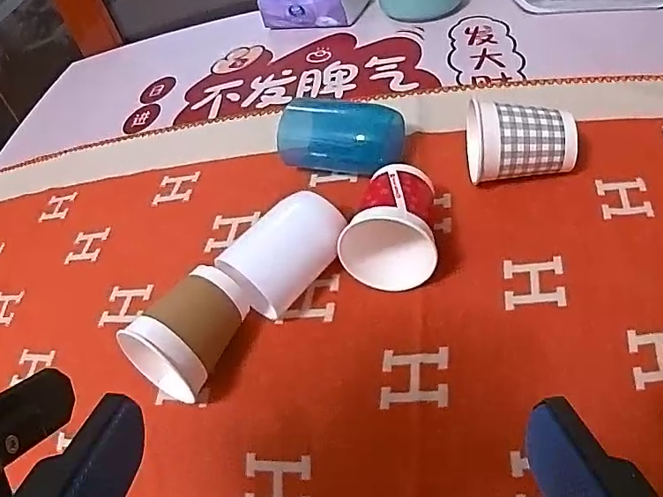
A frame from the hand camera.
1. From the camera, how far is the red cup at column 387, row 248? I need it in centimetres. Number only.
40.6
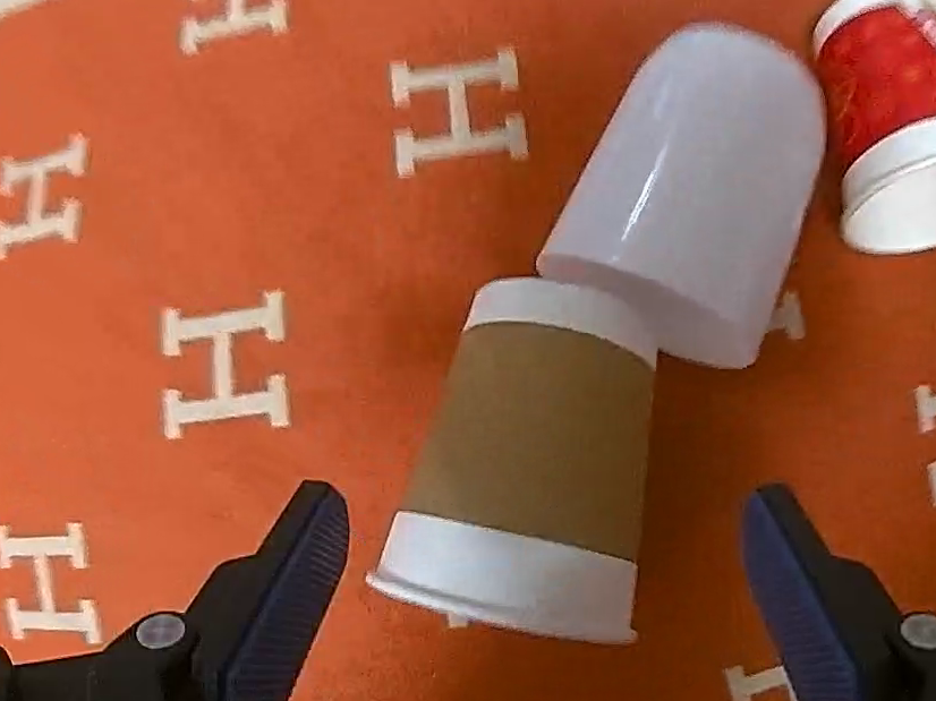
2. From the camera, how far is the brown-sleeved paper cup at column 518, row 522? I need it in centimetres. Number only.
15.0
